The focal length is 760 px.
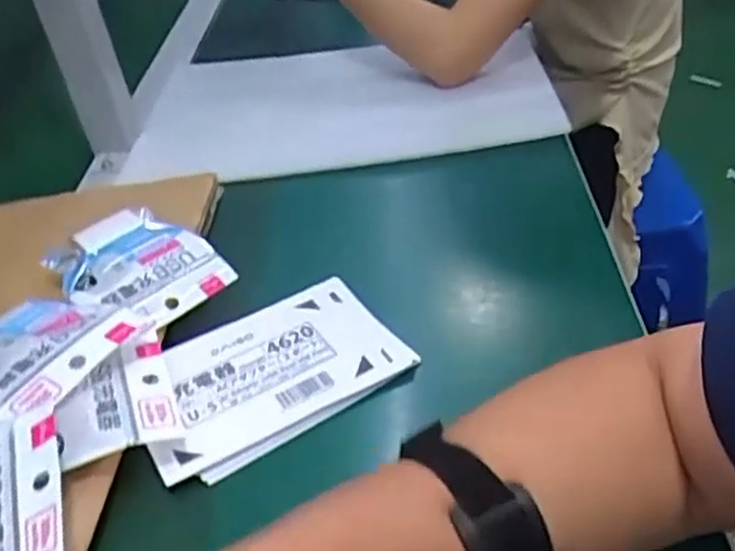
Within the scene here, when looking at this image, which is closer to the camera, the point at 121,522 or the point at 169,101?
the point at 121,522

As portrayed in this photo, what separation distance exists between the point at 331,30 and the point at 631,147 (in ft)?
1.44

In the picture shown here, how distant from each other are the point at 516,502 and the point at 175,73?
2.197 feet

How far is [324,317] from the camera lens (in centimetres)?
51.2

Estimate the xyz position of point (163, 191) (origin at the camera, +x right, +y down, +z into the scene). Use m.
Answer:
(-0.180, -0.074, 0.670)

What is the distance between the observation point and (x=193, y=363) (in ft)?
1.60

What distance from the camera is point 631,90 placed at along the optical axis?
0.88 meters

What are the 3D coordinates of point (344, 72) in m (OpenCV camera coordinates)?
(-0.025, -0.214, 0.798)

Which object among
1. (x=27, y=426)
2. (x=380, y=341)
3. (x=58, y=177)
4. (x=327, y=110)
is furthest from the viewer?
(x=58, y=177)

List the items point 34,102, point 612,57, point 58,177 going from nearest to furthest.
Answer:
1. point 612,57
2. point 34,102
3. point 58,177

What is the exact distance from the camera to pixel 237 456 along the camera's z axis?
42.7 cm

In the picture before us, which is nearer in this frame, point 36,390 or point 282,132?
point 36,390

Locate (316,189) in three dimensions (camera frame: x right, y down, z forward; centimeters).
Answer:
(-4.4, -7.4, 65.7)

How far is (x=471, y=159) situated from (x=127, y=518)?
38.9 centimetres

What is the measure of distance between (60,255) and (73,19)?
0.26m

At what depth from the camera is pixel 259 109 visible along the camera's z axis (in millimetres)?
779

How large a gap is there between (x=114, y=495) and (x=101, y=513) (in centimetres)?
1.1

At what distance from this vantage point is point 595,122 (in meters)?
0.91

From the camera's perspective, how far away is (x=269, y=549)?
0.24 meters

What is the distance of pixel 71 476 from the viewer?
0.40 metres

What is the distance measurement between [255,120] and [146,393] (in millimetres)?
423

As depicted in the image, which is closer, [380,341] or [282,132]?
[380,341]

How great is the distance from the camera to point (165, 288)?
1.680 ft
